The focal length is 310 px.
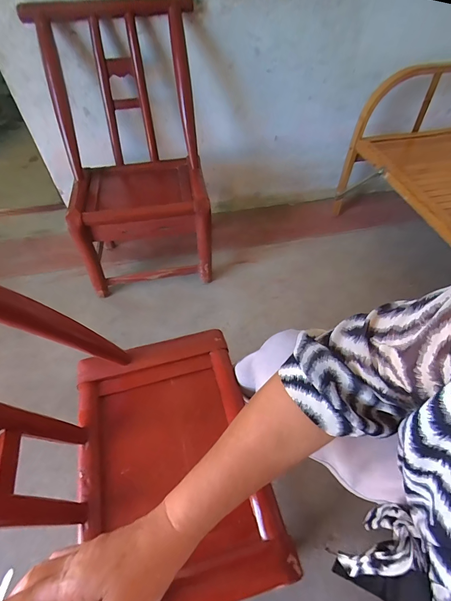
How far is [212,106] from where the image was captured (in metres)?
1.04

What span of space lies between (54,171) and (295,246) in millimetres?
859

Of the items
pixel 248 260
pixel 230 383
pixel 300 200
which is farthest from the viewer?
pixel 300 200

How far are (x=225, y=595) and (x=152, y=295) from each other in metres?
0.78

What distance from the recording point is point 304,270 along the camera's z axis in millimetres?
1103

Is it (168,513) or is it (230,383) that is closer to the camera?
(168,513)

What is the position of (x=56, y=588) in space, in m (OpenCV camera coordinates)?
(-0.126, 0.215, 0.231)

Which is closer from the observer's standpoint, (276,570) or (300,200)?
(276,570)

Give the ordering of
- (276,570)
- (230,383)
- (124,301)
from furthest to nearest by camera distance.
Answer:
1. (124,301)
2. (230,383)
3. (276,570)

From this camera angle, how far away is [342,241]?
3.845ft

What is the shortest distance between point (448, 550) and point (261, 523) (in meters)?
0.24

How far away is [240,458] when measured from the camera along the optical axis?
275 mm

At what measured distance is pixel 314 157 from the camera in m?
1.22

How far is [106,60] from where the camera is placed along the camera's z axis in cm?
80.4

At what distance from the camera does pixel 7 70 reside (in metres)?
0.81

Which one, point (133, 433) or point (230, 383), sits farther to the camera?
point (230, 383)

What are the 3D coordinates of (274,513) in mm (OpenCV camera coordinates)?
(64, 277, 407)

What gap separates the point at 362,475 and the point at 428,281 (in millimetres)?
888

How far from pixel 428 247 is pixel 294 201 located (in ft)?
1.73

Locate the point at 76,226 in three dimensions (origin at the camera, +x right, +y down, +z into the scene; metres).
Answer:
(-0.376, -0.185, 0.789)

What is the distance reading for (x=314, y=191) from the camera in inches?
51.24

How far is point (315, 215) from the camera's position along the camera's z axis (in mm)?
1243

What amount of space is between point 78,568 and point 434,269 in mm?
1195
